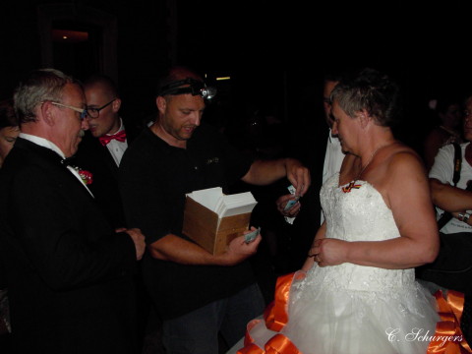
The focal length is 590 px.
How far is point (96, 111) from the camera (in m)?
2.34
